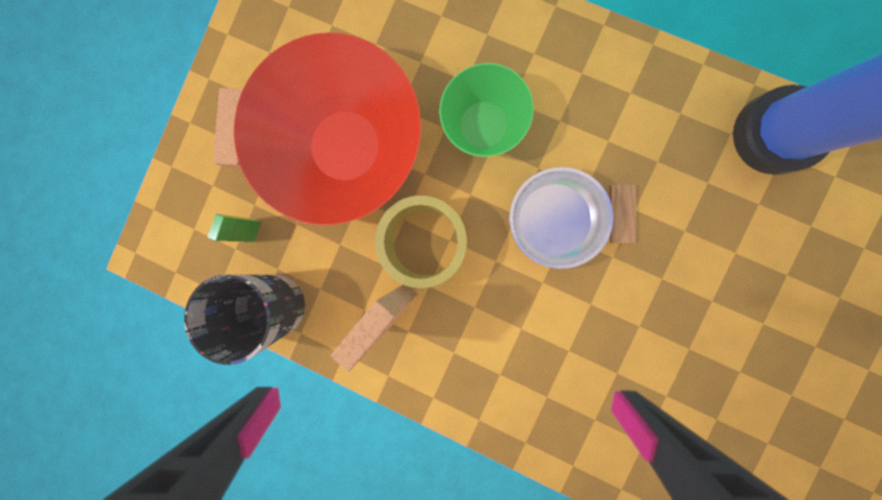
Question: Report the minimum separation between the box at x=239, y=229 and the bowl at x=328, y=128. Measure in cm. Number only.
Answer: 3.9

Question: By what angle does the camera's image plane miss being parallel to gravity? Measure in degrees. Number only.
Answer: 86

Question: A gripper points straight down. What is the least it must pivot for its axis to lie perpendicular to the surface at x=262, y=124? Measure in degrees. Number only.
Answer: 44

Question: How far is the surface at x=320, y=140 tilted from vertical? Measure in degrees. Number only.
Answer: 90

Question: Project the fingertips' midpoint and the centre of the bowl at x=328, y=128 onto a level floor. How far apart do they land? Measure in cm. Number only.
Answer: 21.5

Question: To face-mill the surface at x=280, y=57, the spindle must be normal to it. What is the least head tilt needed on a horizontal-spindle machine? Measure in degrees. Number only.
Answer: 43

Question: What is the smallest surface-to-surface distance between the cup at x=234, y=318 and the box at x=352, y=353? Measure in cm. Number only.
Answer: 7.9

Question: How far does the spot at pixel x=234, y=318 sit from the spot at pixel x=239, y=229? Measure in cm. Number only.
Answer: 10.2

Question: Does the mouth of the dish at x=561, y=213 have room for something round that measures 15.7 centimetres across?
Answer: no

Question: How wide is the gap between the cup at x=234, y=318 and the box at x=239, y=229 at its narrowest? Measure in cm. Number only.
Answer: 3.8

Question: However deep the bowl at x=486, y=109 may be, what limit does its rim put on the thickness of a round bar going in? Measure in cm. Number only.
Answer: 9.2

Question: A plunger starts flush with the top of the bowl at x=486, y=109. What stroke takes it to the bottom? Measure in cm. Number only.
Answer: 4.0

